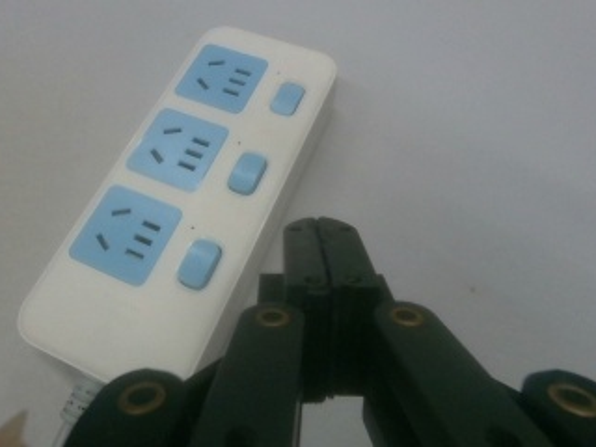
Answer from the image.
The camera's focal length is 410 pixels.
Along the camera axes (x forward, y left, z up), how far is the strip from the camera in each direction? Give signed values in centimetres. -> 16.5, 3.9, 1.5
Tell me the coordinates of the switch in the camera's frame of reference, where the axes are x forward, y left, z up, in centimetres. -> 14.9, 3.0, -1.6
